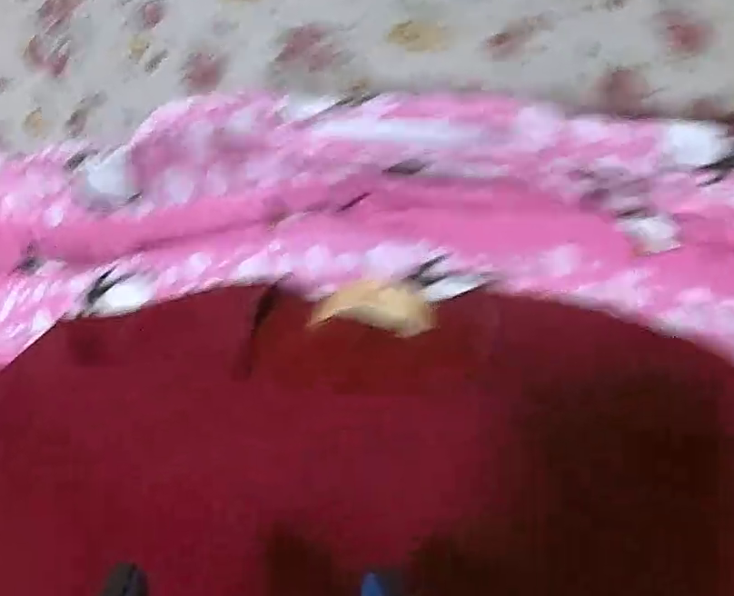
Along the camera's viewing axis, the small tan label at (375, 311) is 9.1 inches out.
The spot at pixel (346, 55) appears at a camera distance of 10.7 inches.
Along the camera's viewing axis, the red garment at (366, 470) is 6.9 inches out.
